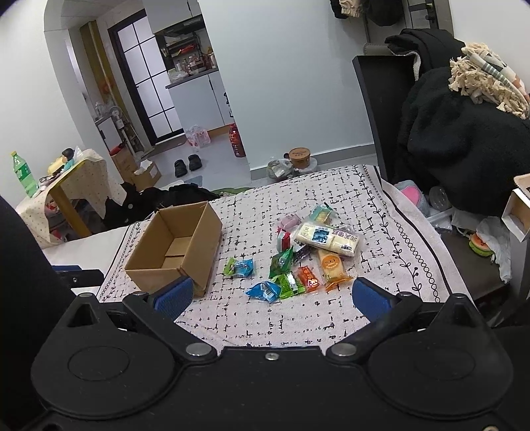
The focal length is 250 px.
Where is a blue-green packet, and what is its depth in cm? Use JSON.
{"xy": [239, 267], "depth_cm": 48.2}
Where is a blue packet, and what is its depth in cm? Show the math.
Position in the image: (263, 291)
Edges: (251, 287), (279, 294)
Size in pixels = √((279 − 251)² + (294 − 287)²) = 29 px
Actual size ≈ 5.1 cm
Distance from the camera = focal length × actual size / size in pixels = 250 × 5.1 / 29 = 44.0 cm
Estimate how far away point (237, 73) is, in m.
1.293
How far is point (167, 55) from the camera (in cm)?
239.1
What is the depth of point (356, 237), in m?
0.426
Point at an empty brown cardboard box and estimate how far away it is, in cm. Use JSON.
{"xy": [202, 252], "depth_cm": 48.6}
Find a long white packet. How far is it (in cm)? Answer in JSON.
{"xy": [326, 239], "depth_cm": 44.1}
